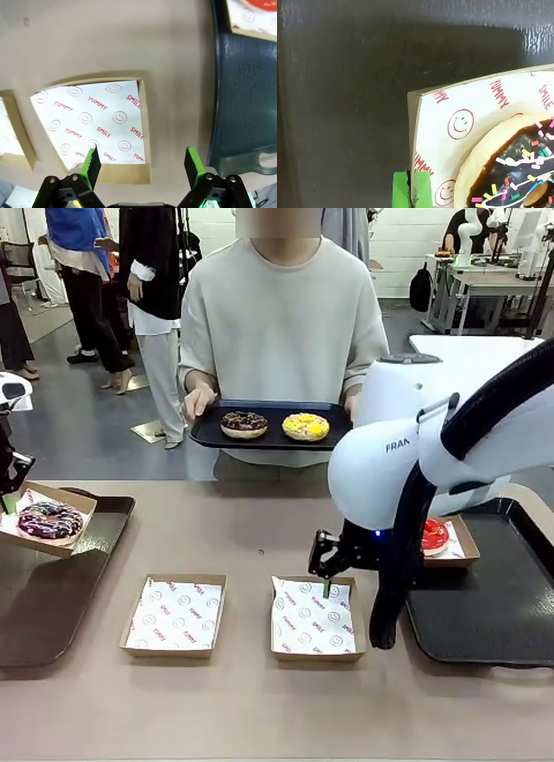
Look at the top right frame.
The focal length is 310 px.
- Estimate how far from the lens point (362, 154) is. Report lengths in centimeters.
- About 26.2 cm.
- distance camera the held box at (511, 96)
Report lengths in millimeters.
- Estimated at 160 mm.
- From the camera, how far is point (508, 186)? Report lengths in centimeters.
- 15.2 cm.
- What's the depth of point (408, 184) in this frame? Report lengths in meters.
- That's 0.131 m.
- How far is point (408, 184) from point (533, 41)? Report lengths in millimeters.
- Just about 167 mm.
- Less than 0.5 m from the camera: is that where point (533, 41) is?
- yes
